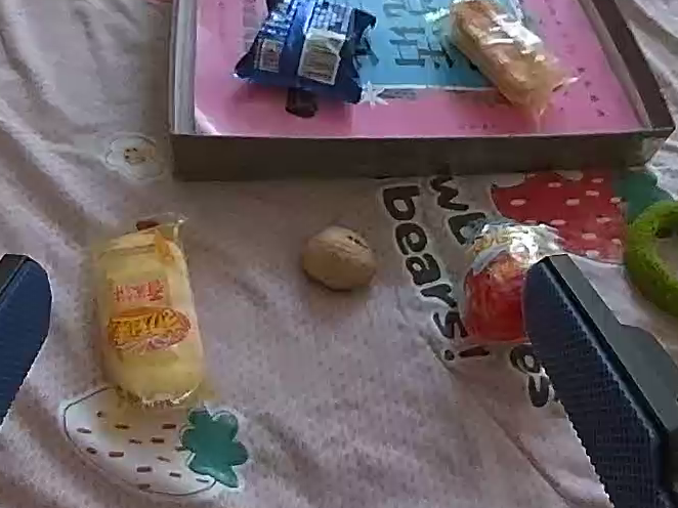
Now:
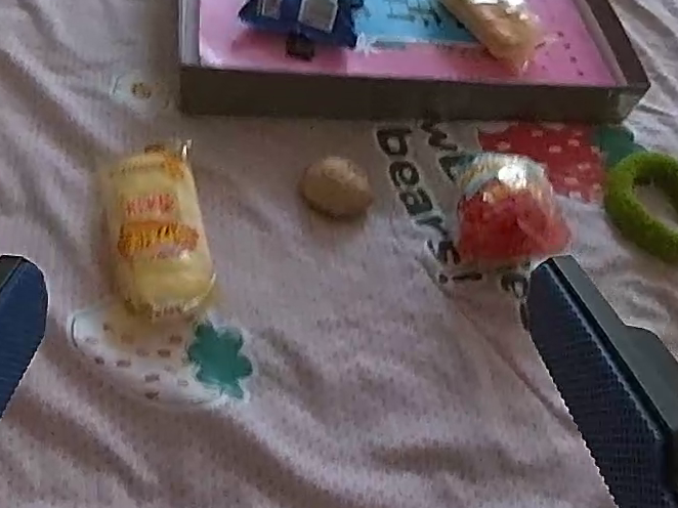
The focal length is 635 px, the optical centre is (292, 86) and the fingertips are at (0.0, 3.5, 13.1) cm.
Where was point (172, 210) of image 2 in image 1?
[162, 298]
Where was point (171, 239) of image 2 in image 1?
[161, 329]
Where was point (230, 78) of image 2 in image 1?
[226, 144]
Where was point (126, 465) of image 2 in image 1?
out of view
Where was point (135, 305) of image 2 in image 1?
[127, 394]
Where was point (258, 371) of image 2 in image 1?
[254, 458]
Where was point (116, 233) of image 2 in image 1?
[106, 320]
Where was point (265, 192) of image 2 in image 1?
[264, 265]
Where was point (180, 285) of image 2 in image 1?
[171, 377]
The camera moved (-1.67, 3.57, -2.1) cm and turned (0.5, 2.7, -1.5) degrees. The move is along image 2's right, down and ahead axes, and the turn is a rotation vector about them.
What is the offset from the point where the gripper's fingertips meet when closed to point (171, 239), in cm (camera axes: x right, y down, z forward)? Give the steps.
Same point in image 1: (161, 329)
Lens distortion: too large to triangulate
Depth ~ 26.4 cm
Right of the camera ~ -5.2 cm
Down from the camera ~ 6.6 cm
Offset = (right, down, depth) - fingertips = (-5.2, 6.6, 26.4) - (0.0, 3.5, 13.1) = (-5.2, 3.1, 13.3) cm
Would the fingertips close on that exact spot? no
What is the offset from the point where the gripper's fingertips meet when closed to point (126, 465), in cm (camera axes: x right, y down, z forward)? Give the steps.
Same point in image 1: out of view, so can't triangulate
Depth ~ 21.2 cm
Right of the camera ~ -6.6 cm
Down from the camera ~ 15.0 cm
Offset = (right, down, depth) - fingertips = (-6.6, 15.0, 21.2) - (0.0, 3.5, 13.1) = (-6.6, 11.5, 8.1) cm
Would the fingertips close on that exact spot? no
